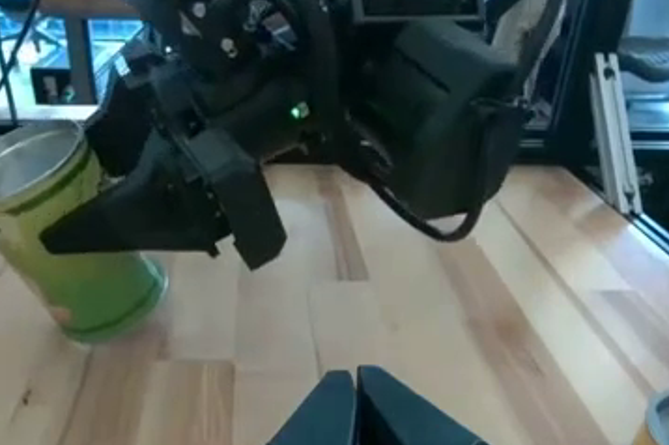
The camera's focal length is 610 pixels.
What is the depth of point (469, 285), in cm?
39.9
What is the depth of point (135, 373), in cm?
31.5
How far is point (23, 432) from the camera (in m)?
0.276
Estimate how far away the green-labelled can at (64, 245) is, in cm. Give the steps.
True size ≈ 11.0 cm
Endpoints: (3, 138), (115, 334)
Apparent size = sqrt((115 - 3)^2 + (334 - 138)^2) = 226 px
Depth = focal length * true size / apparent size = 610 * 11.0 / 226 = 29.7 cm
